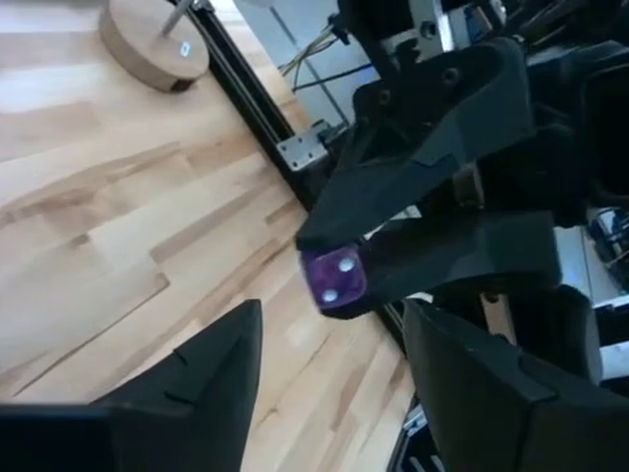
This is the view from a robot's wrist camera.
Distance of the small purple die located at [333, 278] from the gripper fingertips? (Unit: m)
about 0.013 metres

